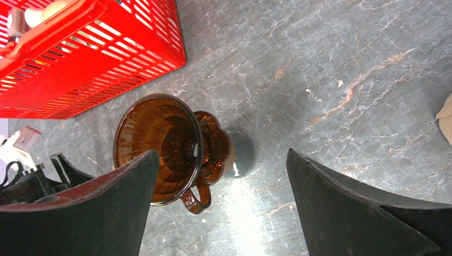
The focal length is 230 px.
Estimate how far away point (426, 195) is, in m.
0.294
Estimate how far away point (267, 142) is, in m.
0.385
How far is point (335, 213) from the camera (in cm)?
8.5
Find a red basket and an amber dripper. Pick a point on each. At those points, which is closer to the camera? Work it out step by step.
Red basket: at (105, 45), depth ≈ 32.3 cm
Amber dripper: at (160, 126), depth ≈ 25.8 cm
Compare the depths: 25.8 < 32.3
Closer: amber dripper
